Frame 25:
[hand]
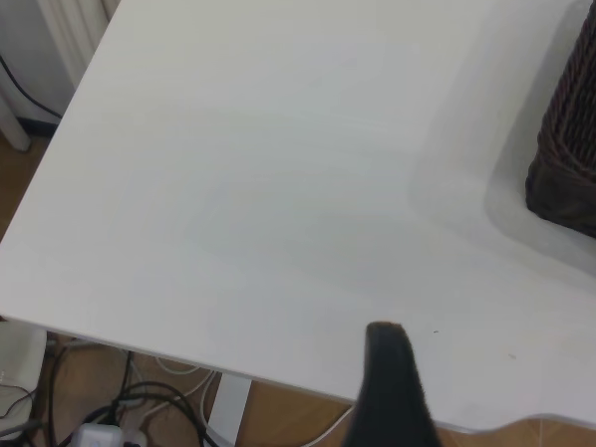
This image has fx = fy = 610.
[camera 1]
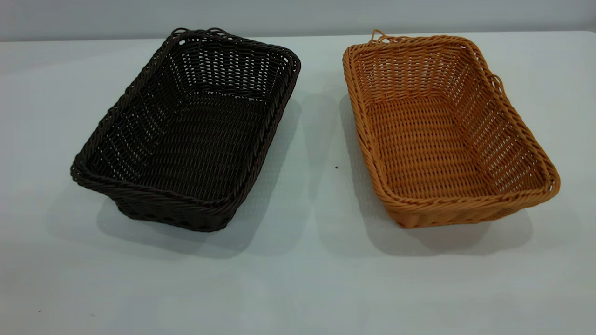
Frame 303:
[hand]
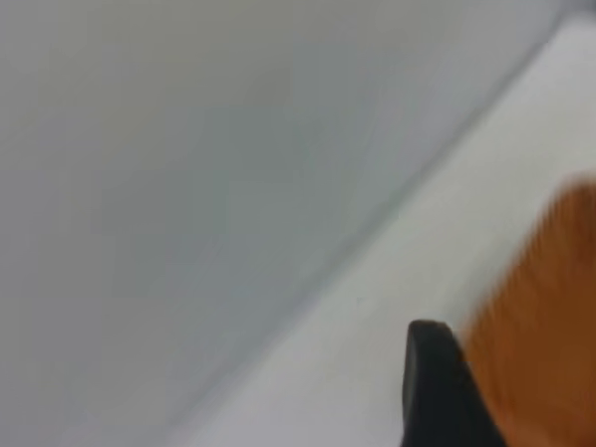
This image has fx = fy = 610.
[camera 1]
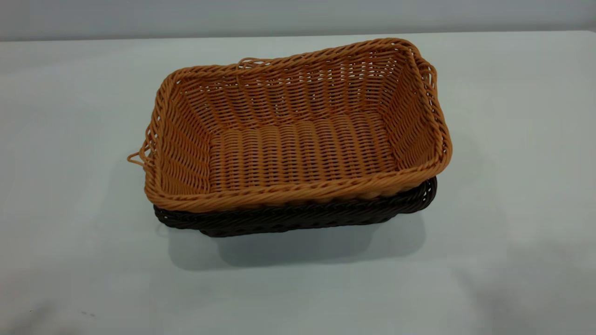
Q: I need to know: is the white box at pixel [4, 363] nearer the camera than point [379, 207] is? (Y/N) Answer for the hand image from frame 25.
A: N
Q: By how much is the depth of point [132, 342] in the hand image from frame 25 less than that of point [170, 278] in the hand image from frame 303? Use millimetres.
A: 182 millimeters
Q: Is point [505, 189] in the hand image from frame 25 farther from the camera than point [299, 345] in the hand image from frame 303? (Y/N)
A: N
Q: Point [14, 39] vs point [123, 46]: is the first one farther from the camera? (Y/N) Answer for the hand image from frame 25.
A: Y
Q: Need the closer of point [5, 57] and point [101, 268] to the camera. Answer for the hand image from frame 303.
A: point [5, 57]
